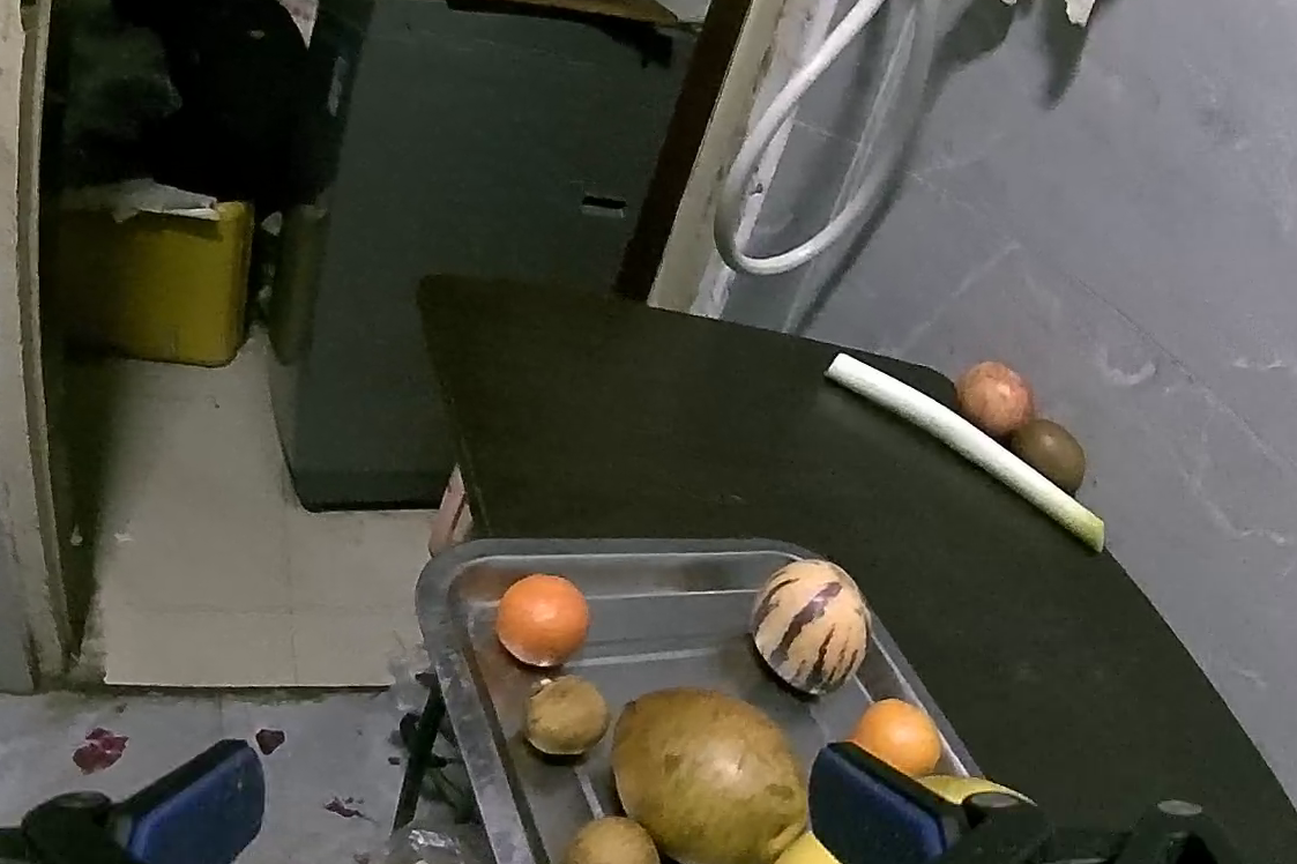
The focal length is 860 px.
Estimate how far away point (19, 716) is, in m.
1.016
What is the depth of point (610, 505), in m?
0.417
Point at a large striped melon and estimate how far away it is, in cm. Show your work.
Pixel: (807, 613)
Edges: (768, 580), (855, 668)
Apparent size = sqrt((855 - 768)**2 + (668 - 580)**2) = 124 px
Physical size ~ 5.1 cm
Depth = focal length * physical size / apparent size = 860 * 5.1 / 124 = 35.4 cm
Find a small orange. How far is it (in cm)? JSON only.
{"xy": [897, 732], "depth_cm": 30.1}
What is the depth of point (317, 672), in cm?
121.9
